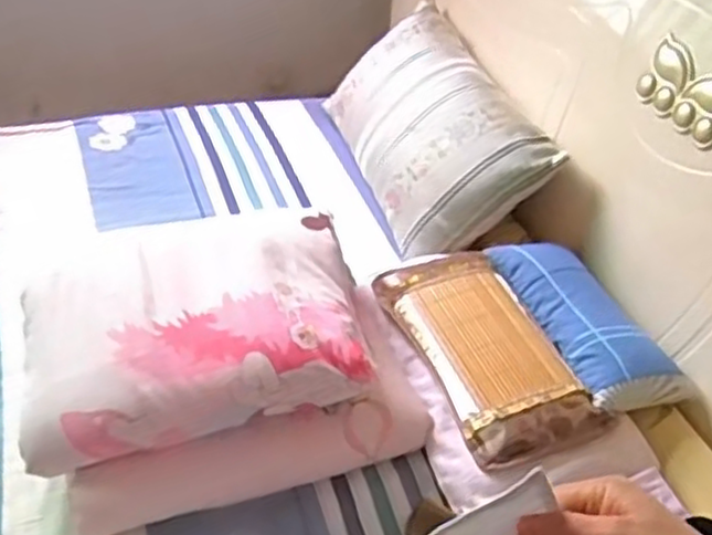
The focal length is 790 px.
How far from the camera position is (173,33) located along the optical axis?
2.52 metres

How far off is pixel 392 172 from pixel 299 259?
414 mm

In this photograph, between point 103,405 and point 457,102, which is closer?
point 103,405

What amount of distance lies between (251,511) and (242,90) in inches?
72.65

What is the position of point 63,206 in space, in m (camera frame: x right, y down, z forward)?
(-0.577, -0.121, 1.611)

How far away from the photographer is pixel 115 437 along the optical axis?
101.3 centimetres

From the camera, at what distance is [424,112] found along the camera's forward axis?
1.58m

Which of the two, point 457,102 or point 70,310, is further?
point 457,102

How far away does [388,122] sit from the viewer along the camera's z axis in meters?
1.67

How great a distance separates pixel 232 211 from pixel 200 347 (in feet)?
2.06

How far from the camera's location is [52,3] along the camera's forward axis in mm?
2370

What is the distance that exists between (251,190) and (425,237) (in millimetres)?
444

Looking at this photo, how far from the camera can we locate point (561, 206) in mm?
1460

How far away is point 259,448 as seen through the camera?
111.5 cm

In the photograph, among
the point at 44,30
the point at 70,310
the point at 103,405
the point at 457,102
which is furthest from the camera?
the point at 44,30

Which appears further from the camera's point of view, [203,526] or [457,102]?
[457,102]

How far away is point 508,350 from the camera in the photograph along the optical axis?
1191 mm

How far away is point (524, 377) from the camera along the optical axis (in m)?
1.15

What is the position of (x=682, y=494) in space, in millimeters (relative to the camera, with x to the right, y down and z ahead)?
(479, 332, 1119)

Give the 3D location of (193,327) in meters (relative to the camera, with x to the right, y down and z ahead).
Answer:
(-0.218, 0.082, 1.083)

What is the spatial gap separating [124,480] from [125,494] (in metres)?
0.02

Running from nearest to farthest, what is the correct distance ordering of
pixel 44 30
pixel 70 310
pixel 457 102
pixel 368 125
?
pixel 70 310, pixel 457 102, pixel 368 125, pixel 44 30

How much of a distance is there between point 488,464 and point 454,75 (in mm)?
823
